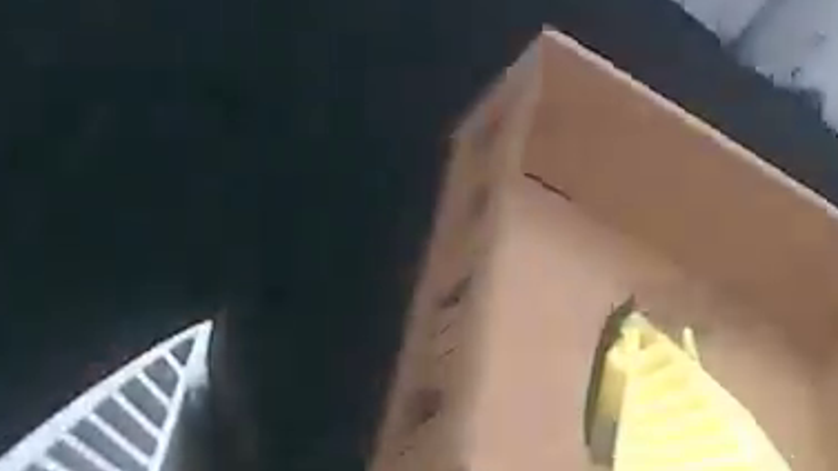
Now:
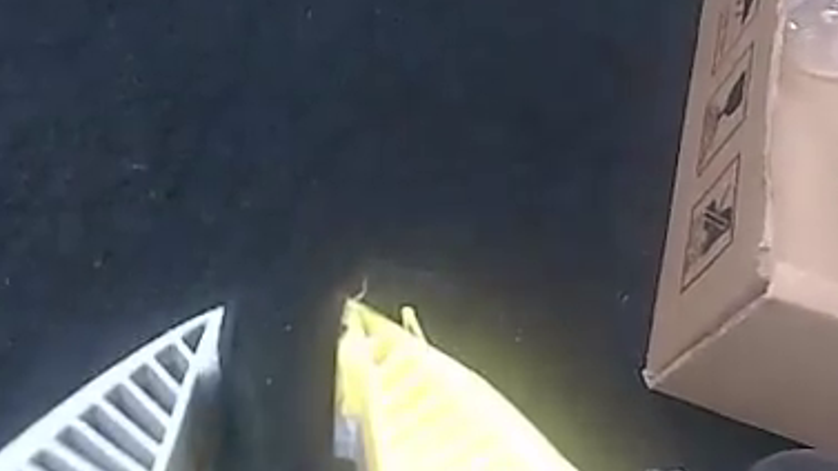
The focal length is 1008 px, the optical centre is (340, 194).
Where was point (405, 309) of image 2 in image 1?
hidden
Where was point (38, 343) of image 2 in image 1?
out of view
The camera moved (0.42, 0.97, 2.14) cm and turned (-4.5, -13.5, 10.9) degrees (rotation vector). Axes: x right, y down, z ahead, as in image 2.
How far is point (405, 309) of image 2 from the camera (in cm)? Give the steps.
In image 1: hidden, so can't triangulate
Depth by eye ~ 21.9 cm
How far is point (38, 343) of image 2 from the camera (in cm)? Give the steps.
In image 1: out of view, so can't triangulate
Depth by eye ~ 20.5 cm
